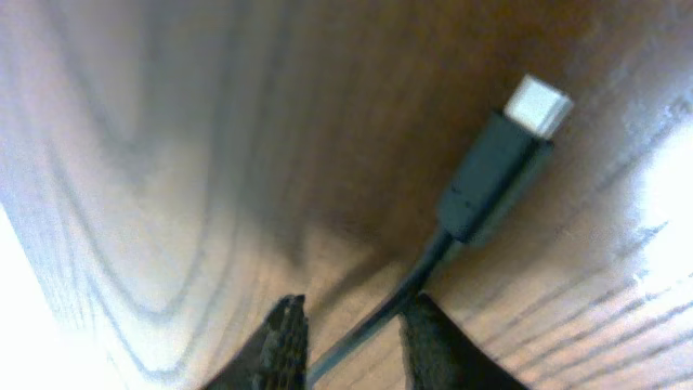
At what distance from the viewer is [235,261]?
0.416ft

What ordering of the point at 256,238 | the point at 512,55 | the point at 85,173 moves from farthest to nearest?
1. the point at 85,173
2. the point at 256,238
3. the point at 512,55

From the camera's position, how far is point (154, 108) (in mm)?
104

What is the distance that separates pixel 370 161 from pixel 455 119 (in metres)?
0.022

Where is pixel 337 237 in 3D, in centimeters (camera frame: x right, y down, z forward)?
(-0.2, 1.2, 9.9)

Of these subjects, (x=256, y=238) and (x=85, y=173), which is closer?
(x=256, y=238)

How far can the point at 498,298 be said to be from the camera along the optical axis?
0.282ft

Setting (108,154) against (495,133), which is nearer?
(495,133)

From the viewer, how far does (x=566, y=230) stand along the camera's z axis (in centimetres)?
7.0

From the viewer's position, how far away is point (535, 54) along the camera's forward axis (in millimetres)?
58

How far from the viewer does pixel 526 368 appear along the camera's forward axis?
94 mm

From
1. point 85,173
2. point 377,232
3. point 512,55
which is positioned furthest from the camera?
point 85,173

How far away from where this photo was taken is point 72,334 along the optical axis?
28.0cm

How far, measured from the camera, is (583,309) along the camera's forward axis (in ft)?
0.255

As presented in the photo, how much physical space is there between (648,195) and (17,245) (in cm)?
30.6

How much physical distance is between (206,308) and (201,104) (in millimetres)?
99

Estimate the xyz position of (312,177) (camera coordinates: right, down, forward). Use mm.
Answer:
(-8, -4, 91)

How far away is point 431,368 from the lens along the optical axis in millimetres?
76

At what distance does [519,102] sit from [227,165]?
77 millimetres

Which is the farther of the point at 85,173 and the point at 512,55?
the point at 85,173

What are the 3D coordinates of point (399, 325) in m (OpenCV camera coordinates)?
(0.017, 0.040, 0.107)

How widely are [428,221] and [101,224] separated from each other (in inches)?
5.93

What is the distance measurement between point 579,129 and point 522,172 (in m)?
0.012
